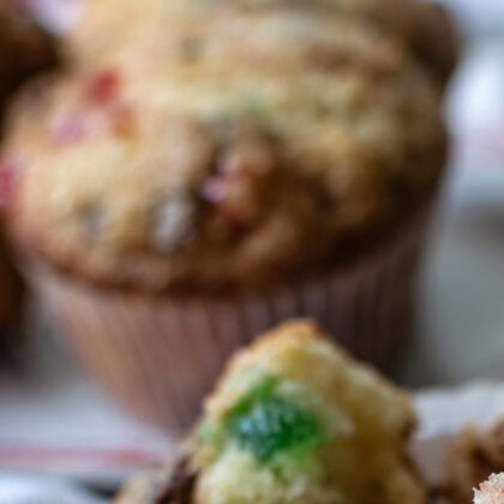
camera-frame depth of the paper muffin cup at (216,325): 37 centimetres.
